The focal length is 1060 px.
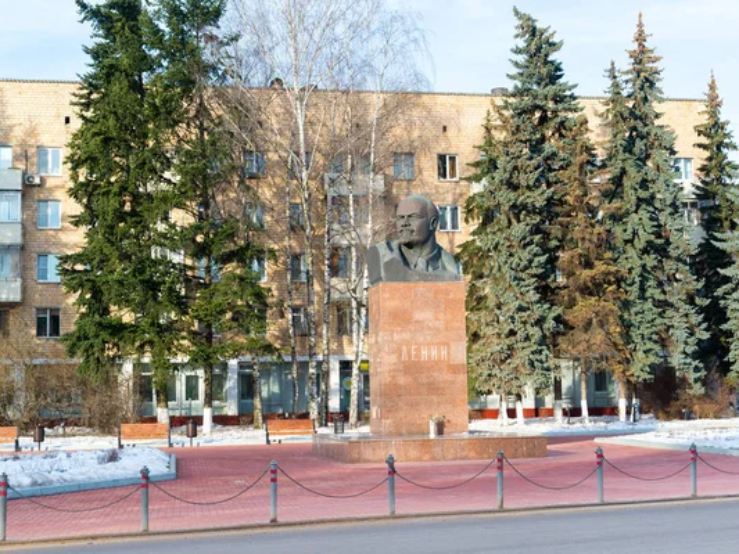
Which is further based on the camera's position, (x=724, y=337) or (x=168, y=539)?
(x=724, y=337)

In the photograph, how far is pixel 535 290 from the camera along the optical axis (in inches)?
1616

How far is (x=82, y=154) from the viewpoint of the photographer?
37.8 metres

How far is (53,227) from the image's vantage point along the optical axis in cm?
4865

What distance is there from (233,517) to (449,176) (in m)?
38.8

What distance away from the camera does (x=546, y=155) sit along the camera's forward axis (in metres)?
41.0

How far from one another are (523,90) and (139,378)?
60.6ft

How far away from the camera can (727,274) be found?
42.9m

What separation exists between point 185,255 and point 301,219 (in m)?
10.8

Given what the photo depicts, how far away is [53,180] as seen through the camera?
48.4 m

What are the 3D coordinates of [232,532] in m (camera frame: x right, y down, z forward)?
(-1.72, 3.21, 13.27)

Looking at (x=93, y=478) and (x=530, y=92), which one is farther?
(x=530, y=92)

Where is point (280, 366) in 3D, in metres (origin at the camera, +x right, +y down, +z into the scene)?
(-4.20, 4.24, 50.04)

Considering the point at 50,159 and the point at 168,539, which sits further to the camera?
the point at 50,159

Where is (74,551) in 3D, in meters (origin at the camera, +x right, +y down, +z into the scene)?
(-3.30, 3.08, 11.85)

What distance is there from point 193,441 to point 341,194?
16.5 metres

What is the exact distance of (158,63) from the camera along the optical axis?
38569mm

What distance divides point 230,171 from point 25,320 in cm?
1418

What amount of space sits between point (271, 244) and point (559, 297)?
13881 mm

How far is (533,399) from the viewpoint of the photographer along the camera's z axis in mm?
47635

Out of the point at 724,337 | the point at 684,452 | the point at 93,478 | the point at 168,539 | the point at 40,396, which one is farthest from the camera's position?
the point at 724,337

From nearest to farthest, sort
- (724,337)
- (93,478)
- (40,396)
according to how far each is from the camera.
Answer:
(93,478), (40,396), (724,337)

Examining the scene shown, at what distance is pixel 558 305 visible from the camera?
41.3 meters
